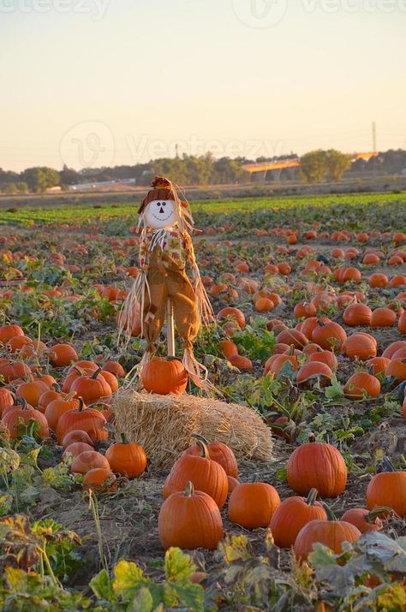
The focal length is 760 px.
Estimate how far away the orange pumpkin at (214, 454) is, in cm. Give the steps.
Opposite edges: (184, 450), (238, 475)
Real size: about 30.2 cm
Size in the image = sqrt((238 - 184)^2 + (475 - 450)^2) = 60 px
Distance from the camera = focal length * real size / size in the image = 760 * 30.2 / 60 = 382.5 cm
